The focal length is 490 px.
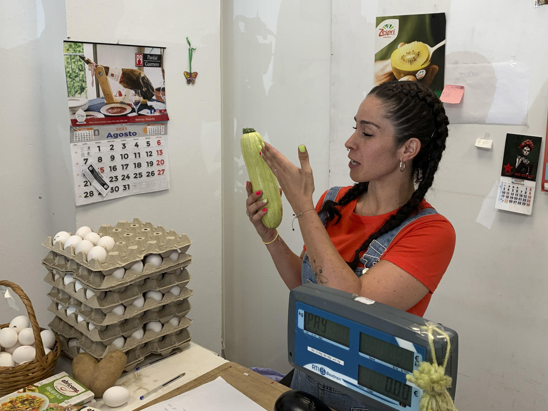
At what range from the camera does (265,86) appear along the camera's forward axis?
2.79m

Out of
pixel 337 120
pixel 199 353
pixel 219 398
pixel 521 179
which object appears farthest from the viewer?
pixel 337 120

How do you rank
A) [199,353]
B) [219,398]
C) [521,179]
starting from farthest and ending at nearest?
[521,179]
[199,353]
[219,398]

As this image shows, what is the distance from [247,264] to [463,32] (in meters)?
1.77

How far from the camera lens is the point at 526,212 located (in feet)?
6.43

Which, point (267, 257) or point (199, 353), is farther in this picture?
point (267, 257)

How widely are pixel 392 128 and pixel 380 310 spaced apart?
78 cm

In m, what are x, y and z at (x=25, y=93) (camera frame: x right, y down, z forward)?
(-1.10, -0.50, 2.25)

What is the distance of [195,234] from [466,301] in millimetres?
1467

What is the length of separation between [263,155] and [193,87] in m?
1.37

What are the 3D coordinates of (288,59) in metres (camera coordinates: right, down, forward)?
(0.08, -0.80, 2.67)

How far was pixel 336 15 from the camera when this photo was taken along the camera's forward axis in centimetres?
243

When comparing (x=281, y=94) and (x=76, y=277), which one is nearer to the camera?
(x=76, y=277)

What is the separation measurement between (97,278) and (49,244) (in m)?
0.29

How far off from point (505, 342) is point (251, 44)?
6.66 feet

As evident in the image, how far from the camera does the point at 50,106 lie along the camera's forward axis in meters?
2.27

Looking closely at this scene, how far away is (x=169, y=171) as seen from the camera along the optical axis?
2.59m

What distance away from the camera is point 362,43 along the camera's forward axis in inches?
92.6

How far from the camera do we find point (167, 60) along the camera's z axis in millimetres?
2473

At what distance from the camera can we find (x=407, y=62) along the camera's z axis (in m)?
2.21

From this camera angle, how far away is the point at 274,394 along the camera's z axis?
1.26m

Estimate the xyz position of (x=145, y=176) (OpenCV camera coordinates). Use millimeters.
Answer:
(-639, -146, 2491)

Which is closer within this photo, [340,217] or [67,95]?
[340,217]
